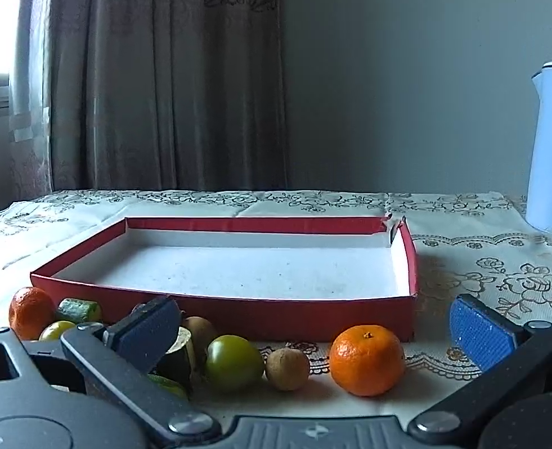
(1) Depth of point (66, 77) from the viewer, in meters?
Solution: 0.829 meters
(2) Estimate how far point (313, 319) lies from point (322, 173) in the physical scene. Give it in meters.
Solution: 1.169 meters
(3) closer one? point (11, 195) / point (85, 230)
Solution: Point (85, 230)
(4) Report the depth value at point (180, 232). Give it in meters.
Solution: 0.477 meters
